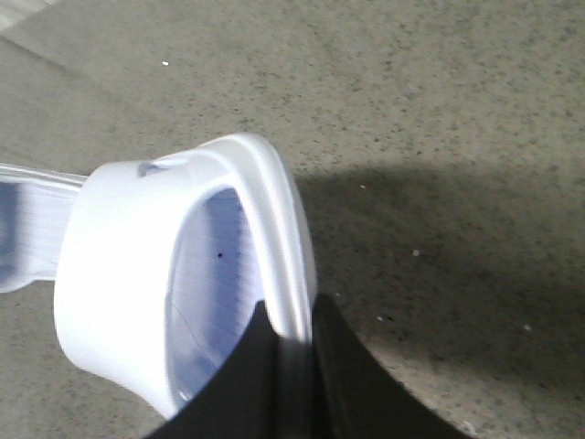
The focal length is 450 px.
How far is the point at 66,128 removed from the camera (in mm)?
558

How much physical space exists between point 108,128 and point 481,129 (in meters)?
0.40

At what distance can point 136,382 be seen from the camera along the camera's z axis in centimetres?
13.2

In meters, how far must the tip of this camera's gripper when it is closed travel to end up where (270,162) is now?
0.04

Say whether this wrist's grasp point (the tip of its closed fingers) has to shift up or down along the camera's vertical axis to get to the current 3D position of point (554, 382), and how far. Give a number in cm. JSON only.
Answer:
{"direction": "down", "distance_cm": 4.5}

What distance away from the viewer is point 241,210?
0.481 feet

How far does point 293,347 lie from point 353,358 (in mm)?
15

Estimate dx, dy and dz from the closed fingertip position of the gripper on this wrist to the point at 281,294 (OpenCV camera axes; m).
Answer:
(-0.004, -0.013, -0.017)

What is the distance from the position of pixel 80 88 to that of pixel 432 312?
519 mm

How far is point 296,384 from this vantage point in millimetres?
95

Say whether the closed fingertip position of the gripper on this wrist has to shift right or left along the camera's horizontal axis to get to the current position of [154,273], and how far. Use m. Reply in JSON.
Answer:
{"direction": "left", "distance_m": 0.039}

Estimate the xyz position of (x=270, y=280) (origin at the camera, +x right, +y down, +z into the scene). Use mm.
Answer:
(-6, 16, 101)

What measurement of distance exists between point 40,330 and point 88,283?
1.252 ft

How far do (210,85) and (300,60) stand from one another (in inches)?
3.96

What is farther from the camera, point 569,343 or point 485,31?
point 485,31

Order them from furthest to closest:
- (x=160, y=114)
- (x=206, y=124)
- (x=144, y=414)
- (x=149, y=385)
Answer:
1. (x=160, y=114)
2. (x=206, y=124)
3. (x=144, y=414)
4. (x=149, y=385)

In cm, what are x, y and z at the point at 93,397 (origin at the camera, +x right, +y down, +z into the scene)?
(-16.8, 15.5, 37.4)

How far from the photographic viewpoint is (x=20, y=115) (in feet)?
2.15

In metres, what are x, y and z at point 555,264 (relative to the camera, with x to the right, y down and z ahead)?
(0.123, 0.026, 0.214)

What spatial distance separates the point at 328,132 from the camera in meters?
0.32

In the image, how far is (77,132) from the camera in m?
0.54

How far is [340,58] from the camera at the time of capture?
33.4 centimetres

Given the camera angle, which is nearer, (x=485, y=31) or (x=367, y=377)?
(x=367, y=377)

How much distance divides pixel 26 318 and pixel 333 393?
0.50m

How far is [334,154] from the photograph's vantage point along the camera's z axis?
0.31 metres

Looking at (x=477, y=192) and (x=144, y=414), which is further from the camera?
(x=144, y=414)

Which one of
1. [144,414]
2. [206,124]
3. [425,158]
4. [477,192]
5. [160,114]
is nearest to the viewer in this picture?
[477,192]
